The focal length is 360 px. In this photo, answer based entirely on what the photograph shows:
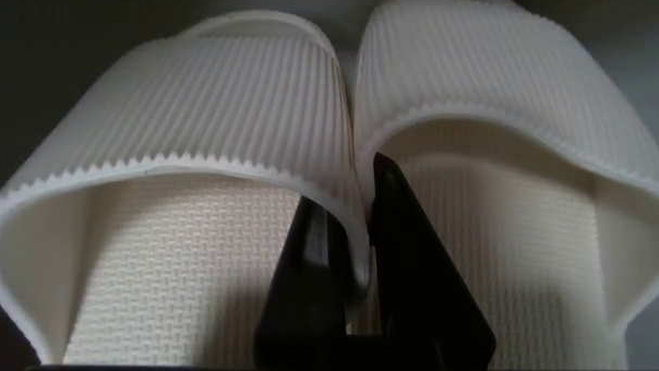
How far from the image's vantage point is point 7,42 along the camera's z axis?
0.191m

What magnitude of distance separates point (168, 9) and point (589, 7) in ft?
0.753

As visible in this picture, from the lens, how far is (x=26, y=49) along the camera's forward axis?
0.190 m

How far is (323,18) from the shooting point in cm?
21.0

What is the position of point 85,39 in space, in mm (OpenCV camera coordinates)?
(-137, -82, 196)

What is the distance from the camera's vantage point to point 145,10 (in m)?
0.206

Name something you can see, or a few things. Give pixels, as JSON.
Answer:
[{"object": "white slippers", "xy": [200, 152]}]

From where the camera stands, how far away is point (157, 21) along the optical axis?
8.04 inches

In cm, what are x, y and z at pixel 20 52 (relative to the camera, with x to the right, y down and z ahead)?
(-16.8, -7.2, 18.9)

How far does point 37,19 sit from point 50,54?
1.10 inches

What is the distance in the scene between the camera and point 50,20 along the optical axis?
7.81 inches

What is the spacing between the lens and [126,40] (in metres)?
0.198

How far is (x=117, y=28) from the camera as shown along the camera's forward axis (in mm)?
201
